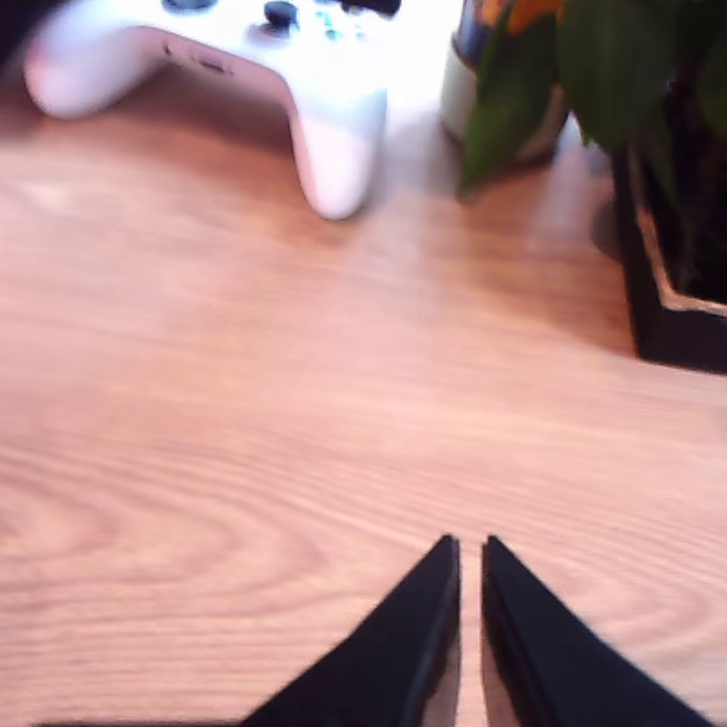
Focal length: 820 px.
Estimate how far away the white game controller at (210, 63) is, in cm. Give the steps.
Real span ≈ 15.2 cm
Edges: (63, 8), (386, 129)
Span in the image = √((386 − 63)² + (129 − 8)²) = 345 px
Depth = focal length × real span ÷ span in the image = 820 × 15.2 ÷ 345 = 36.1 cm
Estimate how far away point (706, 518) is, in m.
0.306
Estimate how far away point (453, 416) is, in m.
0.314
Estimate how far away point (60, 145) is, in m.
0.365
